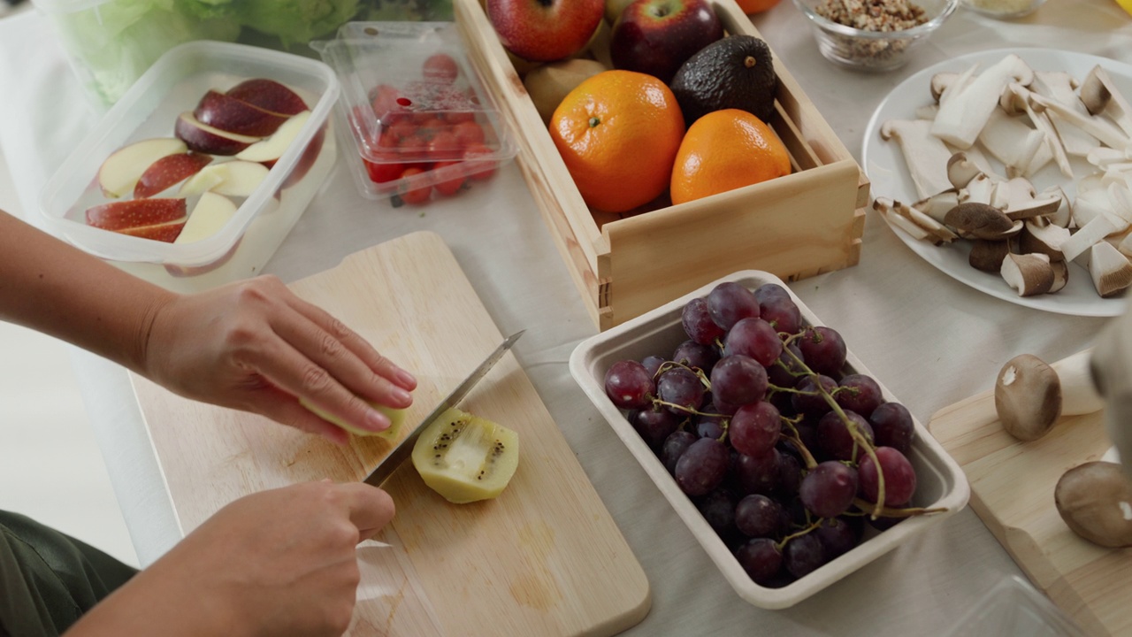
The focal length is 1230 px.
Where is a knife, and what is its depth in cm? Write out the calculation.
Location: (436, 412)
Edges: (369, 483), (521, 330)
Size in pixels = sqrt((521 - 369)**2 + (483 - 330)**2) = 216 px
Actual size ~ 11.5 cm
Depth = focal length * actual size / size in pixels = 1230 * 11.5 / 216 = 65.5 cm
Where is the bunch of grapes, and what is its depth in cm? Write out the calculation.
Location: (770, 432)
Edges: (682, 317), (878, 529)
Size in pixels = sqrt((878 - 682)**2 + (529 - 317)**2) = 289 px
Actual size ~ 14.1 cm
Depth = focal length * actual size / size in pixels = 1230 * 14.1 / 289 = 60.0 cm
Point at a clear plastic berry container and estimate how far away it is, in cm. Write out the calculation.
Location: (413, 110)
Edges: (352, 21), (465, 188)
Size in pixels = sqrt((465 - 352)**2 + (188 - 21)**2) = 202 px
Actual size ~ 13.5 cm
Depth = focal length * actual size / size in pixels = 1230 * 13.5 / 202 = 82.2 cm
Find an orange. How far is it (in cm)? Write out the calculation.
Location: (618, 138)
Edges: (617, 211), (621, 71)
Size in pixels = sqrt((621 - 617)**2 + (211 - 71)**2) = 140 px
Actual size ~ 8.4 cm
Depth = focal length * actual size / size in pixels = 1230 * 8.4 / 140 = 73.8 cm
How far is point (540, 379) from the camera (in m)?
0.73
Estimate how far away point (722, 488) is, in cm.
60.6
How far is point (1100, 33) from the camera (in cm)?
89.8
